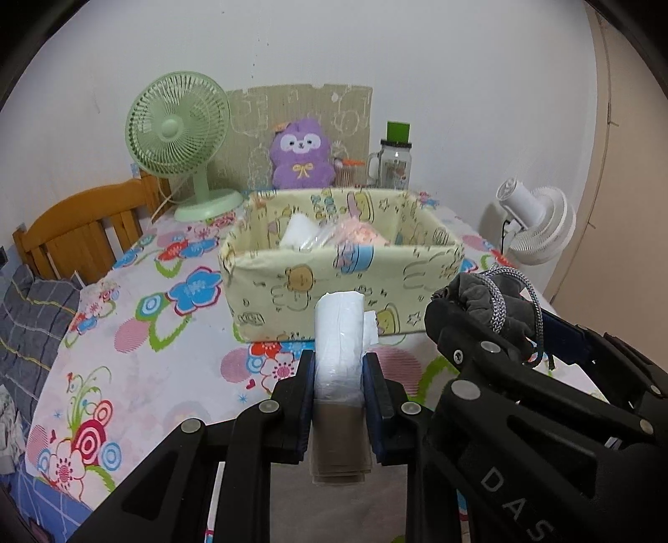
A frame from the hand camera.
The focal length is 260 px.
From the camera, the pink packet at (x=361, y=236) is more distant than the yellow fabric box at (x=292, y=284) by 10.2 centimeters.
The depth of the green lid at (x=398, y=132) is 47.3 centimeters.
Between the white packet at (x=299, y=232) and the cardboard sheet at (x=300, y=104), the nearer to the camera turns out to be the white packet.
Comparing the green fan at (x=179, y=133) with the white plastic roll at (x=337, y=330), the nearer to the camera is the white plastic roll.
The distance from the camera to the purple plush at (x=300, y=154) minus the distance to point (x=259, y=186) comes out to -13.2 centimeters.
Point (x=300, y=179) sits 50.6 centimeters from the camera.
